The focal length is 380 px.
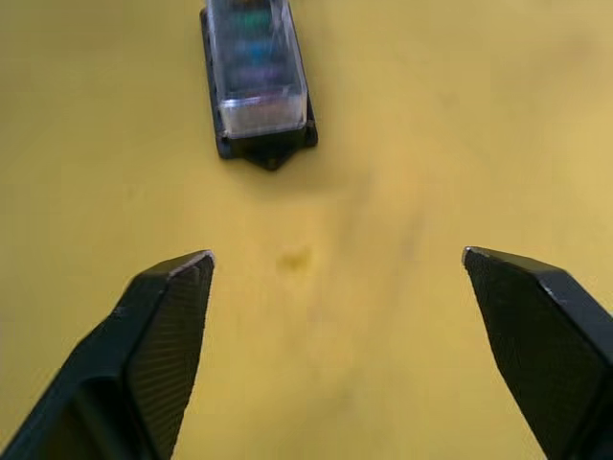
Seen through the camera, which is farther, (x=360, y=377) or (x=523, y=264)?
(x=360, y=377)

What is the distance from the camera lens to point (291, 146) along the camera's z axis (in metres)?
0.193

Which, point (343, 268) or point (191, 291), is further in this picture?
point (343, 268)

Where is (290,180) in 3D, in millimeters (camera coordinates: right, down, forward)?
(-9, -24, 195)

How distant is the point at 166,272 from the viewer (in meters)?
0.076

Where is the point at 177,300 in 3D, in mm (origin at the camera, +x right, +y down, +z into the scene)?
(-26, 15, 75)

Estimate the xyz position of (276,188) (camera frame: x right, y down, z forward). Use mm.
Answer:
(-16, -20, 193)

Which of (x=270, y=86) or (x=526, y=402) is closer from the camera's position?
(x=526, y=402)

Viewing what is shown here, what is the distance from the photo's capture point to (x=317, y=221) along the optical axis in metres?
0.189

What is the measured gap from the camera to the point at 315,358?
0.545ft

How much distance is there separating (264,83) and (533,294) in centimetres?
14.2

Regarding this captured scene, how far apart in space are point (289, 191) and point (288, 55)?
0.214ft

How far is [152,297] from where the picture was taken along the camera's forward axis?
0.224 feet

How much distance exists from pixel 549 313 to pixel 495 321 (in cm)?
2.1

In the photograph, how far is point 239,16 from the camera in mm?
183

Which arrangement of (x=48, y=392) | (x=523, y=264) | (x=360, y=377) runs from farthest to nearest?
(x=360, y=377) → (x=523, y=264) → (x=48, y=392)

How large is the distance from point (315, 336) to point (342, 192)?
0.073 m

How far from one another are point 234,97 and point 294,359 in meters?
0.120

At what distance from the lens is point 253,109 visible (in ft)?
0.558

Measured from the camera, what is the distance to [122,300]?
6.8cm

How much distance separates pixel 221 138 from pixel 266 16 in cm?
6.4

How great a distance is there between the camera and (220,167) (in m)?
0.195

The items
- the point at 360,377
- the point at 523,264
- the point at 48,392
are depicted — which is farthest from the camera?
the point at 360,377
